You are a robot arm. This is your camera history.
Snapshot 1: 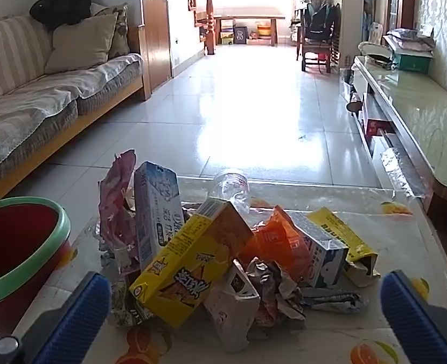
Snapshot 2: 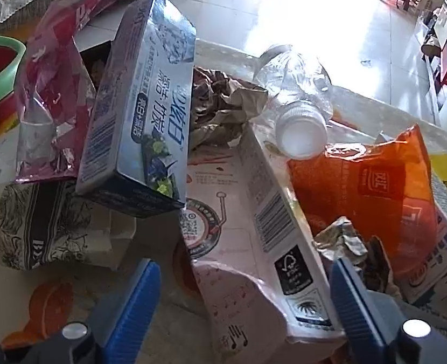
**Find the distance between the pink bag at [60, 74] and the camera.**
0.16 metres

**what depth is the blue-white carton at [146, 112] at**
0.16 metres

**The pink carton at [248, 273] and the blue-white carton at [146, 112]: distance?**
0.09 metres

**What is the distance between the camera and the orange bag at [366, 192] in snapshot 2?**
0.17 metres

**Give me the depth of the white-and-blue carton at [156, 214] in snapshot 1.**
0.37 metres

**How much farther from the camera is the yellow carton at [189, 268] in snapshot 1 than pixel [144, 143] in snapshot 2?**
0.15 metres

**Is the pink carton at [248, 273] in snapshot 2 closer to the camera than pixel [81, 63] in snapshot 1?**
Yes

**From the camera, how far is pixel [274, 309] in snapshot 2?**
0.11 metres

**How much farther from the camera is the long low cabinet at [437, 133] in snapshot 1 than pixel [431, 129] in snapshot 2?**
0.55 metres

